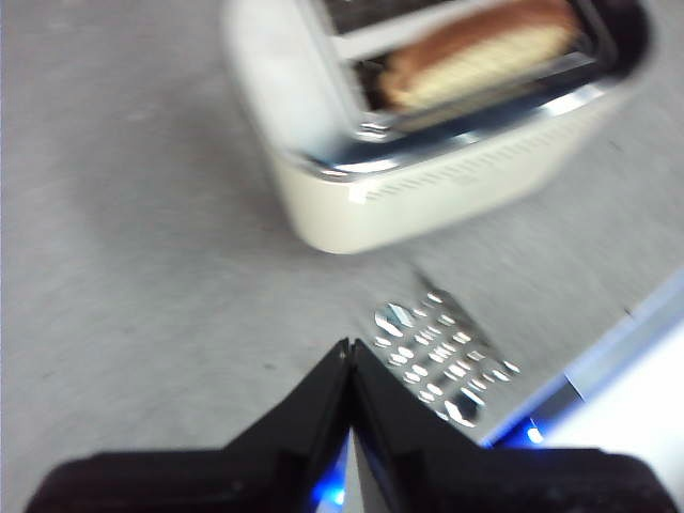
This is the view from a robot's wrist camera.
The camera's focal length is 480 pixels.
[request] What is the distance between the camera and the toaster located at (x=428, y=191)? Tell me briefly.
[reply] The toaster located at (x=428, y=191) has a depth from the camera of 12.9 in.
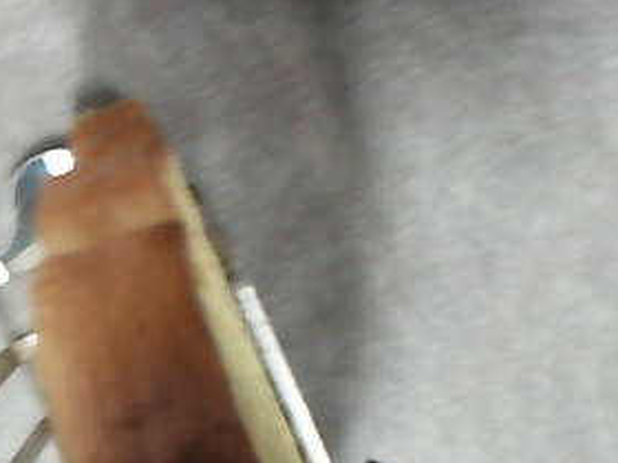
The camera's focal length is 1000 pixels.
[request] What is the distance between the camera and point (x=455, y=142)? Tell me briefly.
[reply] Point (x=455, y=142) has a depth from the camera of 8.7 in.
